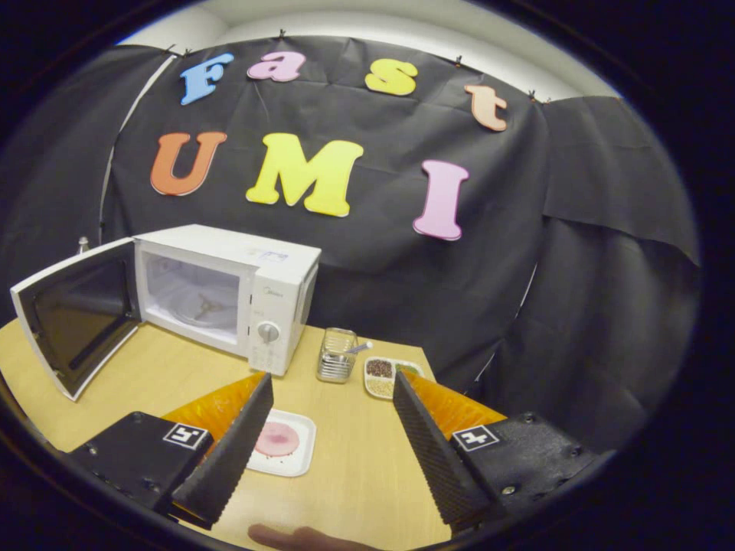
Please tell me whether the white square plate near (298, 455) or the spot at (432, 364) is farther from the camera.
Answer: the spot at (432, 364)
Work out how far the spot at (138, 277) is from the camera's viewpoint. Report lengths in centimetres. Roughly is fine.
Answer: 38 centimetres
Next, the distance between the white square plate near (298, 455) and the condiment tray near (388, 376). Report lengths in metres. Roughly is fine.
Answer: 0.34 metres
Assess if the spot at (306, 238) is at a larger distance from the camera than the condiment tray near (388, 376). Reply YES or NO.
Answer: YES
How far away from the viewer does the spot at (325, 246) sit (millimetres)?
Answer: 808 millimetres
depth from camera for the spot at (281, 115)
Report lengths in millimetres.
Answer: 653 millimetres
